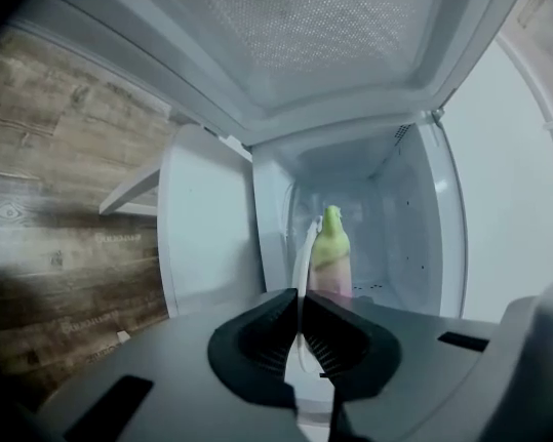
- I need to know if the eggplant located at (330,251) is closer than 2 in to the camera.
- no
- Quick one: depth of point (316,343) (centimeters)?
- 8.2 cm
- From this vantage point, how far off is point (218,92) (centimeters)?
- 8.7 cm
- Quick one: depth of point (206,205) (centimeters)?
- 13.3 cm
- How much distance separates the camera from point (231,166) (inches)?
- 6.5 in
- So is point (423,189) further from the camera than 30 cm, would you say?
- no
